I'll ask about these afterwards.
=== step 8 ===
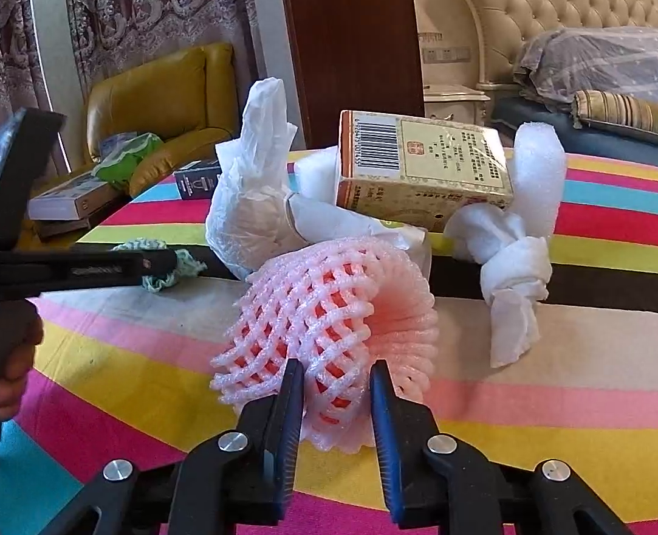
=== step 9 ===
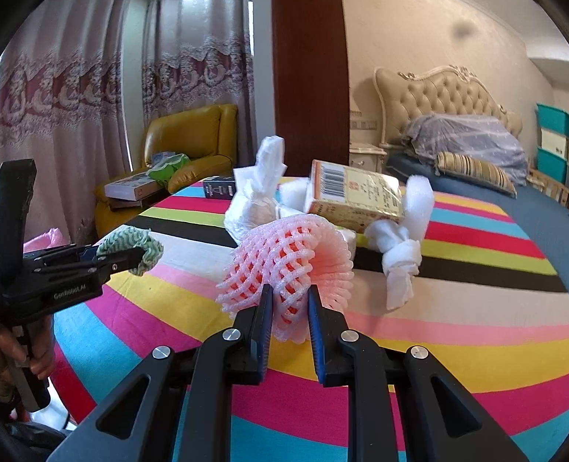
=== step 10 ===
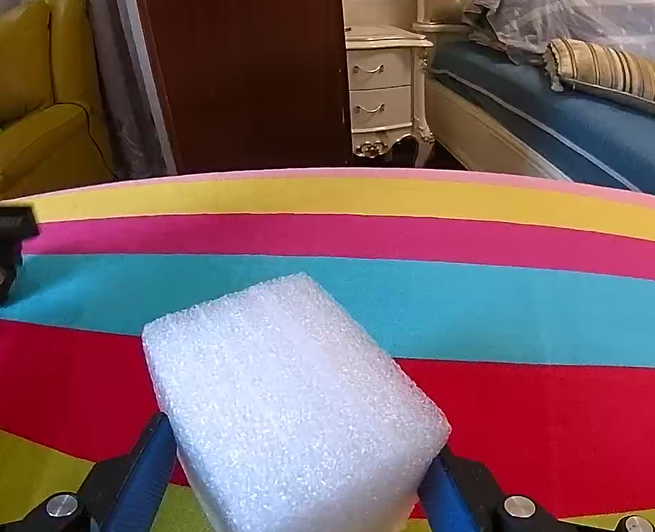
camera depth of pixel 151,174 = 1607mm
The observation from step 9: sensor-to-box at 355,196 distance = 211mm
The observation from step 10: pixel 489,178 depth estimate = 272mm
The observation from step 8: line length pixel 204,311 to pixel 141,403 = 78mm
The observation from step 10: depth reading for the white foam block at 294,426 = 85mm
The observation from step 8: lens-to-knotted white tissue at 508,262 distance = 182mm
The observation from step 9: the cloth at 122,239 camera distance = 179mm
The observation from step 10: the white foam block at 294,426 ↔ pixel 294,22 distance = 569mm
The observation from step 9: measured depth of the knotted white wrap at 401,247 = 200mm
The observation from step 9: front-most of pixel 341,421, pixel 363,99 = pixel 341,421
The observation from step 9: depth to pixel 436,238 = 265mm
